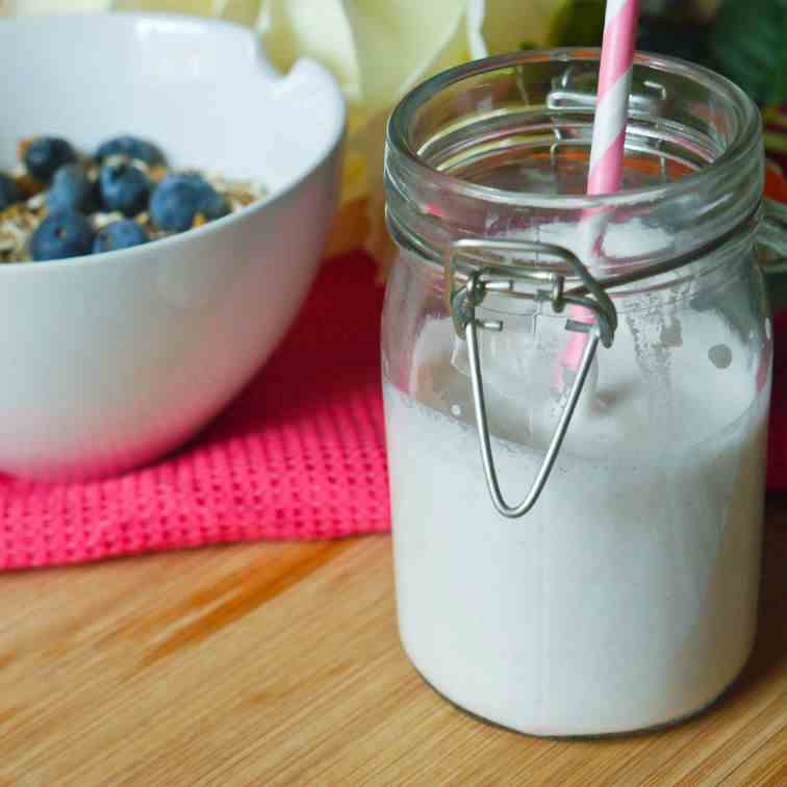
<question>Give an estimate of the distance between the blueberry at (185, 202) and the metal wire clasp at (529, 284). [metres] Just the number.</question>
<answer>0.153</answer>
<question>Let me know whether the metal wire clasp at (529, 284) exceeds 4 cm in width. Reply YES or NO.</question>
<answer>NO</answer>
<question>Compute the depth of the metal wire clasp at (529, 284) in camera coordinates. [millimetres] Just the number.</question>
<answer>387</answer>
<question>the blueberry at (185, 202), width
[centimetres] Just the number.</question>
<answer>1.4</answer>
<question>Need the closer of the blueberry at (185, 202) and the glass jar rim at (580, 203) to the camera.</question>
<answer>glass jar rim</answer>
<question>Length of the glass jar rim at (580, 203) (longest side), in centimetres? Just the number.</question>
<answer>7.0</answer>
